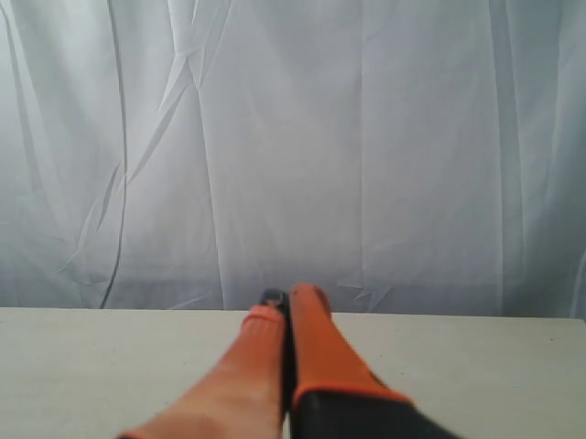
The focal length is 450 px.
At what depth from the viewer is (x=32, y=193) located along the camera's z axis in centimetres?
78.2

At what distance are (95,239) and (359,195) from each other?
1.529 ft

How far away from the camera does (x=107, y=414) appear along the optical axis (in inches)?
20.44

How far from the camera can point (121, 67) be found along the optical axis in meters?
0.679

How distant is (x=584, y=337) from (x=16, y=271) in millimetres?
944

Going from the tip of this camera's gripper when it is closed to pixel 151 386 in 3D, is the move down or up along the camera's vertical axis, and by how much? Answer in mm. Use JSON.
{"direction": "down", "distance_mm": 198}

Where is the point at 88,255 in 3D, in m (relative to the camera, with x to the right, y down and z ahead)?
(-0.364, 0.099, 0.813)

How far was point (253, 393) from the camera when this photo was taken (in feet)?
0.229

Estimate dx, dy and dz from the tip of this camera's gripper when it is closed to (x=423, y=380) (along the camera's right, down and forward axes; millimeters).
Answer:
(162, 189, 437)

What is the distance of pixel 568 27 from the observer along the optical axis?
58.6 centimetres

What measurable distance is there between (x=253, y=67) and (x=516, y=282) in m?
0.531

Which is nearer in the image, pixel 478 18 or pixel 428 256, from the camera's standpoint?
pixel 478 18

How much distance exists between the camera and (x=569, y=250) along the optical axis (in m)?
0.697

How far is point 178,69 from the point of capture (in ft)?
2.195

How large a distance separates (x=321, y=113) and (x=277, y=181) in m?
0.128

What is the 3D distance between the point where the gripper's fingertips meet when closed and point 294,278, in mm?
665

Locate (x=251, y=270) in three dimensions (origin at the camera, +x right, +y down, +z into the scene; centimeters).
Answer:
(-7.0, 12.2, 78.1)

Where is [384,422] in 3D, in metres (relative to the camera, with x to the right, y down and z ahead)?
(0.013, 0.031, 0.063)

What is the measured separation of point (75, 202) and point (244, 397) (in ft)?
2.610

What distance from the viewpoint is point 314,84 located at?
25.63 inches

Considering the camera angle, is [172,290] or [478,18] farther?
[172,290]

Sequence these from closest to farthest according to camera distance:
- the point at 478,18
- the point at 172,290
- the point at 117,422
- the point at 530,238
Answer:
the point at 117,422 → the point at 478,18 → the point at 530,238 → the point at 172,290

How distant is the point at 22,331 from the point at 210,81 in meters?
0.470

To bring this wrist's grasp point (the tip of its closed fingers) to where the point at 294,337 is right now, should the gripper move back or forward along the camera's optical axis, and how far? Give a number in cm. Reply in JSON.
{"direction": "back", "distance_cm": 2.5}

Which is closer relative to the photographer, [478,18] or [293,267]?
[478,18]

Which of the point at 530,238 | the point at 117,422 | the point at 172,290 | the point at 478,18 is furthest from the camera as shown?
the point at 172,290

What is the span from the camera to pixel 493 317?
68.4 cm
